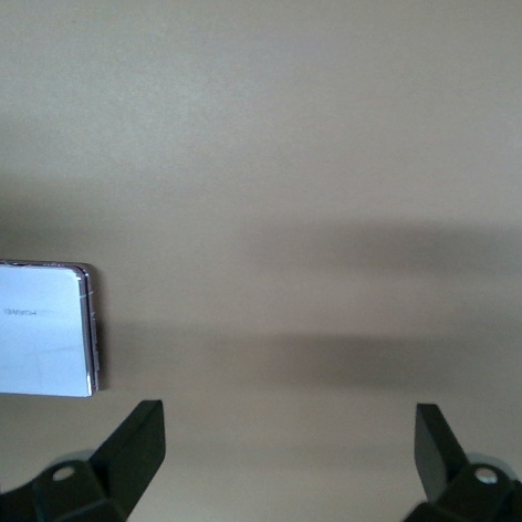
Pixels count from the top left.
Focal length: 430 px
Operator: Looking down the gripper's axis, how far ahead of the tips is the phone? Use mm. No need to be exact. Tell me briefly.
Robot: Roughly 98 mm.
Operator: State the lateral offset of the phone with respect to the gripper tips. Use mm. No need to be exact. Tell me briefly.
Robot: Around 166 mm to the left.
Operator: In the wrist camera image, does the gripper need to move up or down to point straight at the phone? Answer in a sentence.
Robot: Move the hand up.
